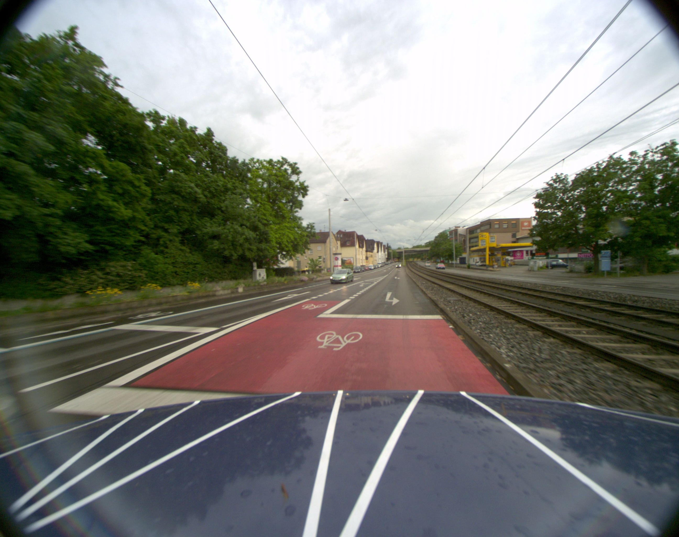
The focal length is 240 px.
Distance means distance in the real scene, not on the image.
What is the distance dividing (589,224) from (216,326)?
34839 mm

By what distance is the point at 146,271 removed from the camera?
44.2 ft

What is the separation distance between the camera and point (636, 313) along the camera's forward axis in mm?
8156

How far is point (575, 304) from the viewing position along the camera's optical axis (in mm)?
9381

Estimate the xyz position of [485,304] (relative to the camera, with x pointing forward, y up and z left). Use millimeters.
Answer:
(9962, -1380, -6019)

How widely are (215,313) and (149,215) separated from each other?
1034 cm

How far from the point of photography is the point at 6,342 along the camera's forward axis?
20.5 feet

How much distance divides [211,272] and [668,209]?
37.2 meters

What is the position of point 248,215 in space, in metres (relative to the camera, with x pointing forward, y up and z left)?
(19.67, 4.55, 7.61)

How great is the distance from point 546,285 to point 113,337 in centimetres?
2200

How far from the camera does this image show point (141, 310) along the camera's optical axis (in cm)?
1003

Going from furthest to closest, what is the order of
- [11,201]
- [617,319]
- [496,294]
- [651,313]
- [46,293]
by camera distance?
1. [496,294]
2. [46,293]
3. [651,313]
4. [617,319]
5. [11,201]

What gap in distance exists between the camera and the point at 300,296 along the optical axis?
14.9 m

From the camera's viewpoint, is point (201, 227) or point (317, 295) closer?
point (317, 295)

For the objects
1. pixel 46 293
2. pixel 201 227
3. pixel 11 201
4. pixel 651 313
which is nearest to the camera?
pixel 11 201

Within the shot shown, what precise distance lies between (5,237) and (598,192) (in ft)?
138

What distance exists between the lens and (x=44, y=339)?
21.1 feet

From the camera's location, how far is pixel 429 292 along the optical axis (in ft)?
43.3

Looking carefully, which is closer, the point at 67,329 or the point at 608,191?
the point at 67,329

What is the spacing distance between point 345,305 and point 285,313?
8.98 ft

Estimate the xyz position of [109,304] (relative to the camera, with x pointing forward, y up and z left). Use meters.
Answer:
(9.38, -1.30, 9.12)

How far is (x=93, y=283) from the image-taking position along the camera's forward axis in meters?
11.3

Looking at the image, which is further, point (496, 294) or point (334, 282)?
point (334, 282)
